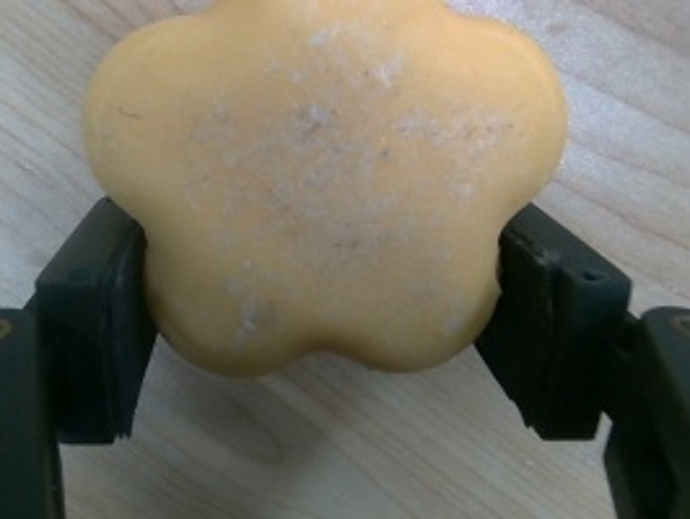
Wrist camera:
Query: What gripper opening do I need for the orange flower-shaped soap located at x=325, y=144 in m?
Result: It measures about 0.059 m.
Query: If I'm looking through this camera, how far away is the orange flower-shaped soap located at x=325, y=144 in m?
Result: Close to 0.068 m.
